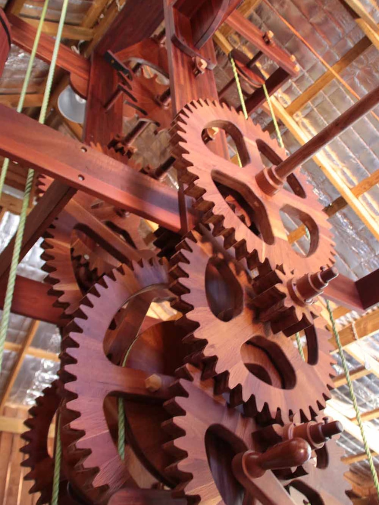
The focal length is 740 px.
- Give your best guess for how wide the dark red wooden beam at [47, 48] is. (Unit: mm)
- About 90 millimetres.
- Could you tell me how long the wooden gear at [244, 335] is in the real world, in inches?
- Probably 20.3 inches.
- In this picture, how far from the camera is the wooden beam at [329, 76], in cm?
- 426.0 centimetres or so.
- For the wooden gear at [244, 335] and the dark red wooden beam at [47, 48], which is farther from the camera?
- Looks like the dark red wooden beam.
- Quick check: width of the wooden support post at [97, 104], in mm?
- I'd say 126 millimetres.
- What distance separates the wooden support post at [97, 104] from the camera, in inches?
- It's about 106.8 inches away.
